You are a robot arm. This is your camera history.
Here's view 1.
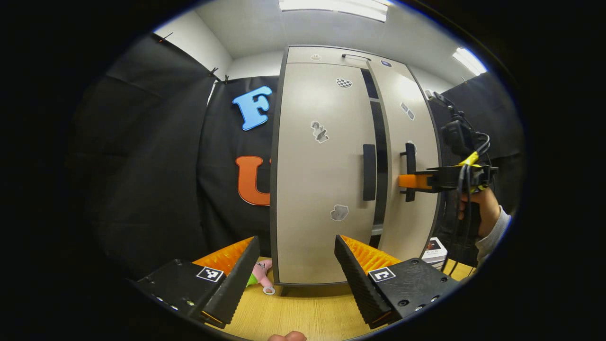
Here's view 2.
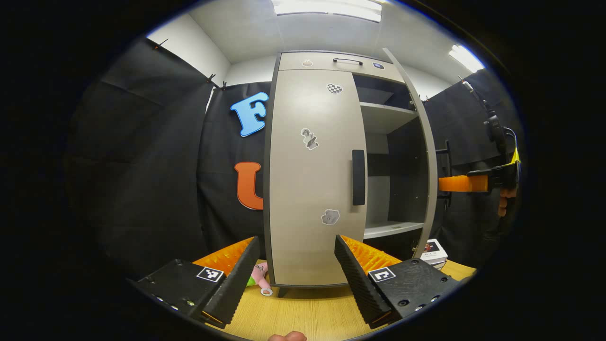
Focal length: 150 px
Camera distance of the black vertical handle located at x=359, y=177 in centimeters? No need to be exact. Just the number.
32
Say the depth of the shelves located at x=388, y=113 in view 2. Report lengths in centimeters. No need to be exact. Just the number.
40
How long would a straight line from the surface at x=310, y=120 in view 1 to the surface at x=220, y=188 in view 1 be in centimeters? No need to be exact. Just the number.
61
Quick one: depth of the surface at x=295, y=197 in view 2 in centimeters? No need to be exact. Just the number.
35
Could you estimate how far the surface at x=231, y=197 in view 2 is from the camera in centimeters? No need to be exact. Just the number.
73
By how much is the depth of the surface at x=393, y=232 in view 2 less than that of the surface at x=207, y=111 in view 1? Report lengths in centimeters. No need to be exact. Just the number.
31
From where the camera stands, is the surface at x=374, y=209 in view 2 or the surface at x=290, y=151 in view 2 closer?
surface at x=290, y=151 in view 2
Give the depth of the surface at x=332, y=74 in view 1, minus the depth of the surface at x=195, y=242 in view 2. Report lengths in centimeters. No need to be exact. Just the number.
-21
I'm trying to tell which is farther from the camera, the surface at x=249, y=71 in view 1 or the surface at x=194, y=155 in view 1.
surface at x=249, y=71 in view 1
